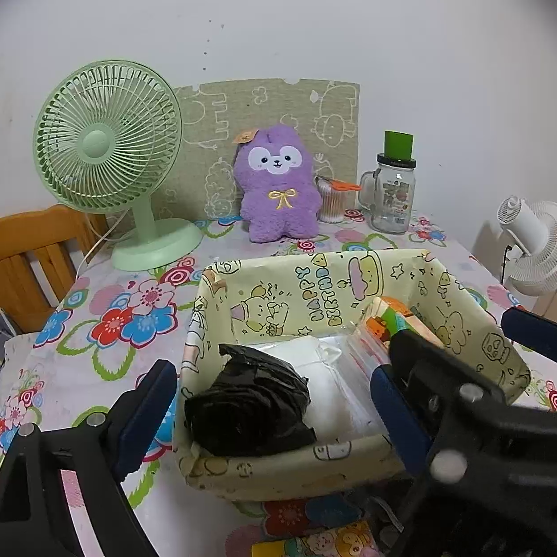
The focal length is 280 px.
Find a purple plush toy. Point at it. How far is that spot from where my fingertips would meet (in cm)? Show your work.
Where the fingertips would meet: pixel (271, 360), depth ≈ 13.1 cm
Purple plush toy: pixel (276, 187), depth ≈ 41.9 cm
Ahead = object depth - fingertip depth = 41.9 - 13.1 = 28.8 cm
Right of the fingertips ≈ 0.7 cm
Down from the fingertips ≈ -19.7 cm
Total distance = √(ahead² + right² + down²) = √(28.8² + 0.7² + (-19.7)²) = 34.9 cm
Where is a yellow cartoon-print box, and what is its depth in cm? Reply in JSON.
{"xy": [314, 281], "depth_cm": 21.9}
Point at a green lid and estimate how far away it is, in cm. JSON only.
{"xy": [398, 146], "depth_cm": 38.2}
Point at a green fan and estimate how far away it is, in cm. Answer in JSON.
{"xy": [109, 138], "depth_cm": 24.9}
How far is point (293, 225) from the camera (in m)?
0.438
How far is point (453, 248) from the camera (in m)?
0.422
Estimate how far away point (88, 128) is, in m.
0.233
